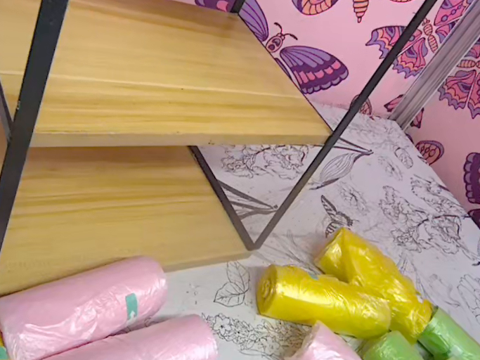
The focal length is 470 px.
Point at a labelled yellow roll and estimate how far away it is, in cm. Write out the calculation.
Location: (306, 299)
Edges: (258, 286), (391, 317)
Size in the image = √((391 − 258)² + (317 − 286)²) = 137 px
Physical size ≈ 15.0 cm
Distance = focal length × physical size / size in the image = 470 × 15.0 / 137 = 51.5 cm
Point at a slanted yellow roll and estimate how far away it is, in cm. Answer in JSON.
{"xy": [353, 261], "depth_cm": 54.5}
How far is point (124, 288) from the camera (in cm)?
39.0
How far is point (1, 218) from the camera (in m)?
0.310
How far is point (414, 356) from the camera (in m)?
0.485
